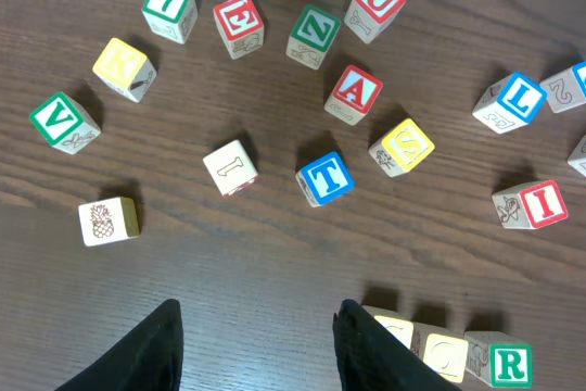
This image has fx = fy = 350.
Given the pineapple block located at <107, 215> and the red-edged block located at <542, 199>, the object closer to the gripper's fingertips is the pineapple block.
Which way the yellow block located at <119, 63> moves to reach the red-edged block located at <542, 199>, left or right in the image: right.
The yellow block located at <119, 63> is the target; the vertical direction the red-edged block located at <542, 199> needs to travel in the image is up.
